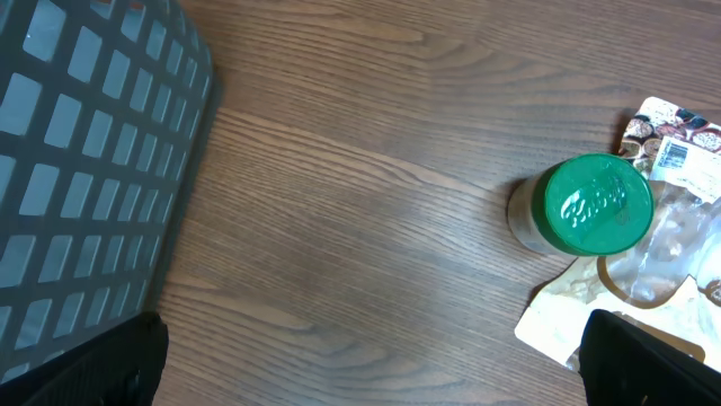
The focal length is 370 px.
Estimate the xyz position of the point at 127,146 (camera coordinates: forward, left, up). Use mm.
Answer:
(229, 148, 37)

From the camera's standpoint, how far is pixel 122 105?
215mm

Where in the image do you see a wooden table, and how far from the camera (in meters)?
(337, 169), 0.334 meters

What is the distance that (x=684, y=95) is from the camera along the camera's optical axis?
31.0 centimetres

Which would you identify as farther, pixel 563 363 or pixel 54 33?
pixel 563 363

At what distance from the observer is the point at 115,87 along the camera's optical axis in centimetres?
20.7

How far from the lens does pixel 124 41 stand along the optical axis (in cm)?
20.5

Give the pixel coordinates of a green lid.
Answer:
[596, 205]

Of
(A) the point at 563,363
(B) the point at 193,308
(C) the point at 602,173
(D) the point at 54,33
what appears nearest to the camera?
(D) the point at 54,33

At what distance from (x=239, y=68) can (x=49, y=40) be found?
204mm

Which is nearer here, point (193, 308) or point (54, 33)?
point (54, 33)

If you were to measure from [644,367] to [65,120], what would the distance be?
242 mm

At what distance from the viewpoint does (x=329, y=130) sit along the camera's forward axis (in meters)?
0.339

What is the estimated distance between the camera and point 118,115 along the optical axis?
21.5 centimetres

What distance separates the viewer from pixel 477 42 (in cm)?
33.5

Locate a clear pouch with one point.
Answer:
[665,259]

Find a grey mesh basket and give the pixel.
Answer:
(78, 169)

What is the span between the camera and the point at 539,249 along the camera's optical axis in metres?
0.282

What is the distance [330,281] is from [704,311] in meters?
0.291

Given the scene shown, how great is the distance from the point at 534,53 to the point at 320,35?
0.653ft

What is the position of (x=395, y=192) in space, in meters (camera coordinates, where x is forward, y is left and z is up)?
(0.326, -0.030, 0.011)
